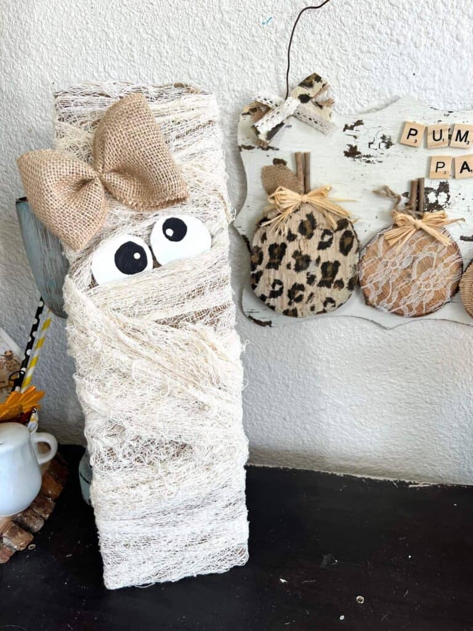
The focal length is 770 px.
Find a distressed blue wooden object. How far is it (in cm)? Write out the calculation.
Pixel: (43, 257)
Edges: (23, 198), (64, 316)
Size in the image = sqrt((64 - 23)**2 + (316 - 198)**2) = 125 px
Physical size ~ 9.5 cm
Depth = focal length * physical size / size in the image = 770 * 9.5 / 125 = 58.5 cm
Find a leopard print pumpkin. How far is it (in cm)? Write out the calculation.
Pixel: (304, 263)
Edges: (251, 283), (358, 244)
Size in the image = sqrt((358 - 251)**2 + (283 - 244)**2) = 114 px
Physical size ~ 9.5 cm
Depth = focal length * physical size / size in the image = 770 * 9.5 / 114 = 64.2 cm
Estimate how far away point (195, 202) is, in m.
0.548
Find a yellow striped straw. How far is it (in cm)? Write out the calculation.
Pixel: (36, 352)
Edges: (22, 392), (50, 311)
Size in the image = sqrt((50 - 22)**2 + (392 - 311)**2) = 86 px
Physical size ~ 7.3 cm
Depth = focal length * physical size / size in the image = 770 * 7.3 / 86 = 65.4 cm
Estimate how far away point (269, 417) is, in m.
0.720
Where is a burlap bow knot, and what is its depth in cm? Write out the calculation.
Pixel: (108, 172)
Edges: (32, 210), (165, 143)
Size in the image = sqrt((165 - 32)**2 + (210 - 143)**2) = 149 px
Physical size ~ 10.1 cm
Depth = focal length * physical size / size in the image = 770 * 10.1 / 149 = 52.2 cm
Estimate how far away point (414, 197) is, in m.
0.622
